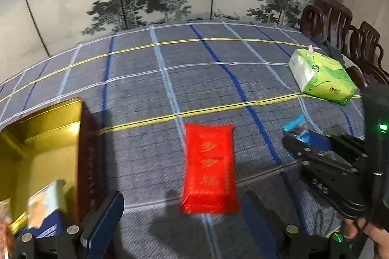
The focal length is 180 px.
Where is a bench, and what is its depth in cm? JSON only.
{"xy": [154, 70], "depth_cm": 29.3}
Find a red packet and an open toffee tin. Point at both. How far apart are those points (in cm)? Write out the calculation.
Red packet: pixel (209, 168), depth: about 18.1 cm
Open toffee tin: pixel (37, 148), depth: about 21.3 cm
Gap in the image plane: about 25.4 cm
Depth gap = 21.3 - 18.1 = 3.2 cm
Total distance = sqrt(gap in the image plane^2 + depth gap^2) = sqrt(25.4^2 + 3.2^2) = 25.6 cm
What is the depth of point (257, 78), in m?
0.282
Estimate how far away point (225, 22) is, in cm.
42.9
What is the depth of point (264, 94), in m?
0.261
